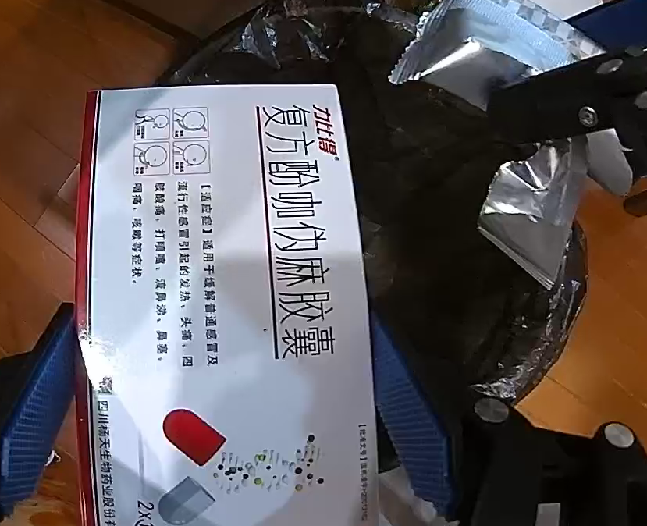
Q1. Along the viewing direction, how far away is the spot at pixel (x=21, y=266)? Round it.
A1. The depth is 69 centimeters.

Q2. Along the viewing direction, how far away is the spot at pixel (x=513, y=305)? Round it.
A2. The depth is 29 centimeters.

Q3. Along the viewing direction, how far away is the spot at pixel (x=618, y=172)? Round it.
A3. The depth is 14 centimeters.

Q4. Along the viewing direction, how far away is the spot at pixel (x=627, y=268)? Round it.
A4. The depth is 84 centimeters.

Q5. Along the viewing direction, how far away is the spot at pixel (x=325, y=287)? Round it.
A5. The depth is 11 centimeters.

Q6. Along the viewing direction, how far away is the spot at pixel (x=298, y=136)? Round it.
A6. The depth is 12 centimeters.

